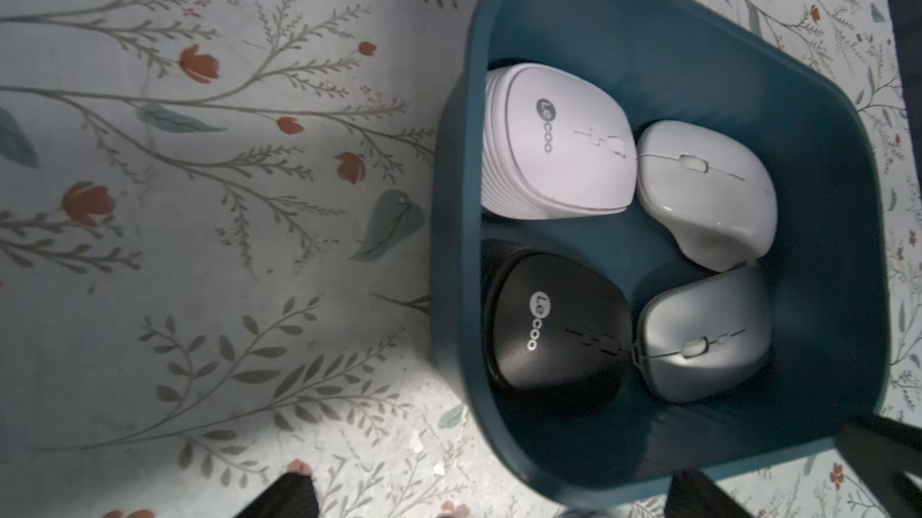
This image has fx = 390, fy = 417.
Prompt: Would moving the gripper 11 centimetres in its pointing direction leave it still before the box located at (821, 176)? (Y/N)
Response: Y.

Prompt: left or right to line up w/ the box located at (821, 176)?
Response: Right.

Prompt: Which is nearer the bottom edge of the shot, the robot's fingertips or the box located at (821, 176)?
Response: The robot's fingertips.

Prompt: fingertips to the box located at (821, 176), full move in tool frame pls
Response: Right 18.9 centimetres, up 3.4 centimetres, forward 15.3 centimetres.

